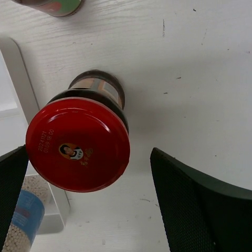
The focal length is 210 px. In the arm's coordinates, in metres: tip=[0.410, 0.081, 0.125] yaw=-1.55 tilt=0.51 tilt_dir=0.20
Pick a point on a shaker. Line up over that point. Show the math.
Shaker: at (24, 220)
Going straight down, the gripper lands at: (88, 152)
Gap right in the image ≈ -0.079 m
Gap up in the image ≈ -0.110 m
Image right, in the arm's axes = (cos(yaw), sin(yaw)) = (cos(-1.55), sin(-1.55)) = (0.021, -1.000)
Image up, in the arm's axes = (-sin(yaw), cos(yaw)) = (1.000, 0.021)
Move = gap right * image right + gap up * image up = -0.079 * (0.021, -1.000) + (-0.110) * (1.000, 0.021) = (-0.112, 0.077) m
Goal = tip + move = (0.410, 0.081) + (-0.112, 0.077) = (0.298, 0.158) m
Length of the move = sqrt((-0.112)^2 + 0.077^2) = 0.136 m
Lined up to begin with (within 0.02 m)? 0.136 >= 0.02, so no
